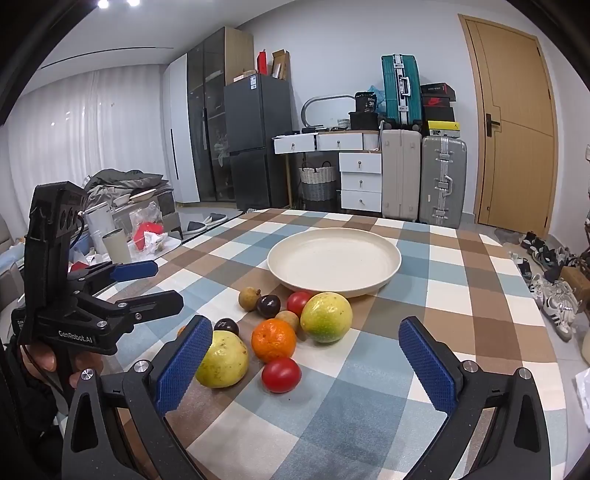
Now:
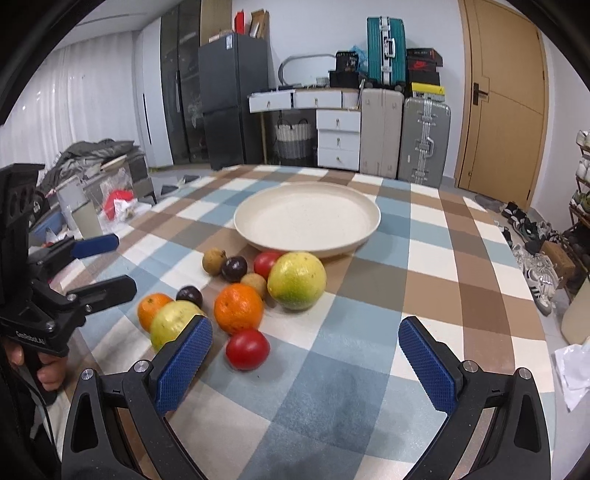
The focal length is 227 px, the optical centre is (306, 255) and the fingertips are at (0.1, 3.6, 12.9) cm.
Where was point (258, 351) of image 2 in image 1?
[291, 376]
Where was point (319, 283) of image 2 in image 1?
[346, 319]
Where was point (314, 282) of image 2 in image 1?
[342, 319]
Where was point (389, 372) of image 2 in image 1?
[407, 397]
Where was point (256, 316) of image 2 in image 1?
[289, 347]
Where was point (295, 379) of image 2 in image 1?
[322, 402]
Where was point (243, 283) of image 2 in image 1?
[277, 318]
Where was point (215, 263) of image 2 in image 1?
[250, 300]
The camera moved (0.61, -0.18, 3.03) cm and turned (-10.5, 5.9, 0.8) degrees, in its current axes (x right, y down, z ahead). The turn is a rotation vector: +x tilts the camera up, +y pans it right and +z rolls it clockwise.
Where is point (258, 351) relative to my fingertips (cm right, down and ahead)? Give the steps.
Same point in image 1: (291, 376)
Lens distortion: too large to triangulate
Estimated depth ≈ 15.8 cm
Right of the camera ≈ -3.6 cm
Down from the camera ≈ 7.2 cm
From the fingertips = (right, down, depth) − fingertips = (-3.6, 7.2, 15.8) − (0.1, 3.6, 12.9) = (-3.7, 3.6, 2.9) cm
Between the fingers? no
